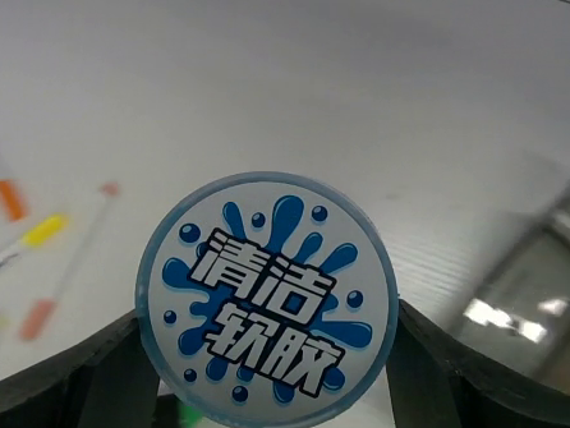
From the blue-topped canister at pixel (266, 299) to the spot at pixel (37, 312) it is 292 millimeters.
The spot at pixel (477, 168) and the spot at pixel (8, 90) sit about 361 millimeters from each other.
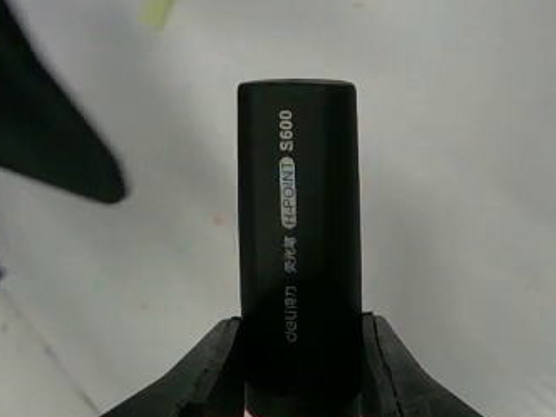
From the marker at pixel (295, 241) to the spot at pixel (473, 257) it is 131 millimeters.
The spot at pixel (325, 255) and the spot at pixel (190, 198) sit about 203 millimeters from each other.
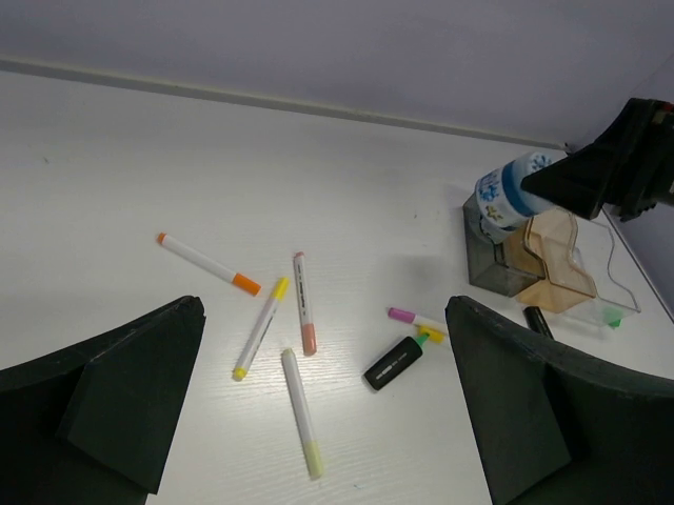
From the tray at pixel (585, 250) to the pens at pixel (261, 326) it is 594 millimeters.
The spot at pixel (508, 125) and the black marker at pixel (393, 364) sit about 621 millimeters from each other.
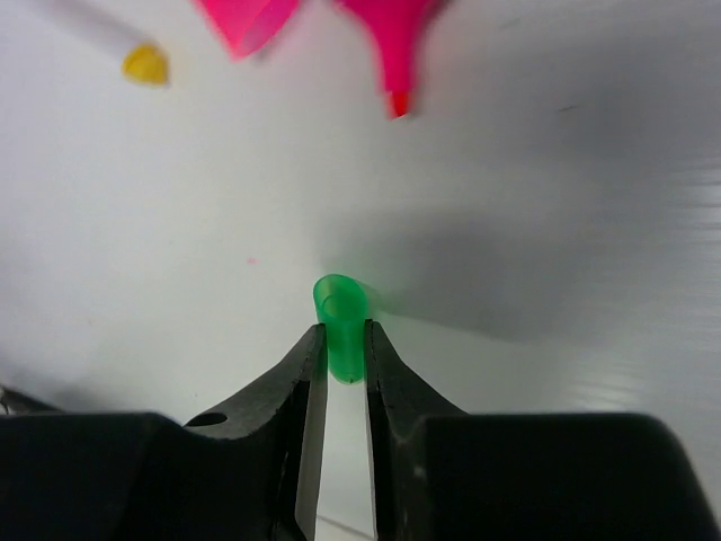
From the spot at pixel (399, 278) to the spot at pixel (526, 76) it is 71 millimeters.
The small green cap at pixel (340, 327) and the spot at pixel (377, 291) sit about 19 millimeters from each other.
